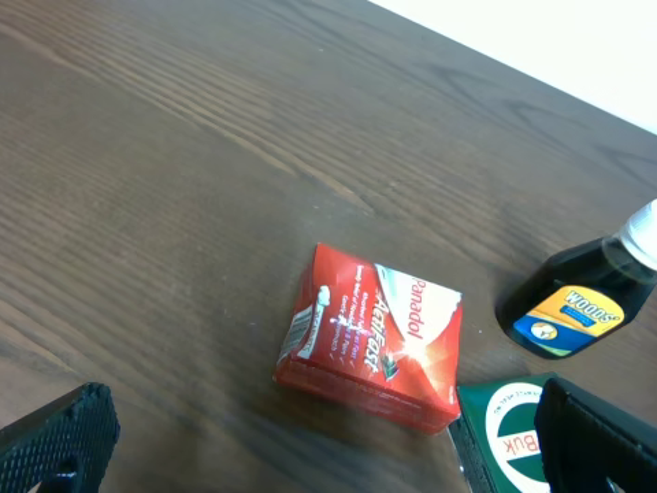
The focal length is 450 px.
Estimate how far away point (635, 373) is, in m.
0.29
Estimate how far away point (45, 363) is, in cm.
19.7
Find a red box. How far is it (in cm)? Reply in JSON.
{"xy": [368, 355], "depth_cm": 20.5}
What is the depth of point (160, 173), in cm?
28.2
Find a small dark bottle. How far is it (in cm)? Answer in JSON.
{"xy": [583, 293], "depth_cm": 23.1}
